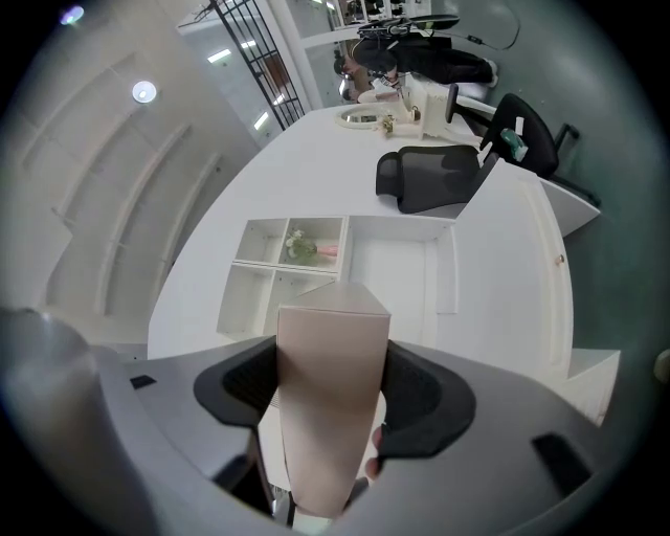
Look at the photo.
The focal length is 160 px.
As for the spot at pixel (273, 317) and the box at (330, 386), the farther away is the spot at pixel (273, 317).
Comparing how far the spot at pixel (446, 237) and the spot at pixel (303, 211) are from the camera, the nearer is the spot at pixel (446, 237).
In this image, the depth of the spot at pixel (344, 358) is roughly 7.5 cm.
The distance from the camera to the spot at pixel (196, 270) is 122.9 cm.
The distance separating the spot at pixel (344, 358) and the box at (330, 386) is roughly 2.1 cm.
distance from the spot at pixel (446, 237) to the spot at pixel (193, 208) is roughly 561.4 cm
The distance separating the spot at pixel (273, 317) and the spot at pixel (427, 332) is roughly 80.6 cm.
